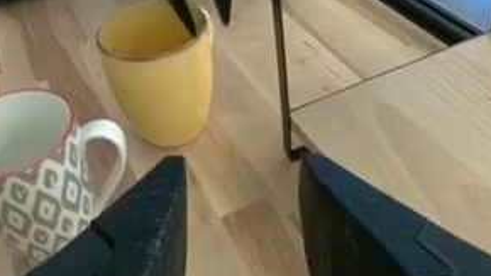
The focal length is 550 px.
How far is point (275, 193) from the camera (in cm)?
41.3
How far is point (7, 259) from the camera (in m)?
0.400
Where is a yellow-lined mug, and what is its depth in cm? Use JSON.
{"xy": [158, 60], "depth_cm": 39.7}
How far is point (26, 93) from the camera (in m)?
0.378
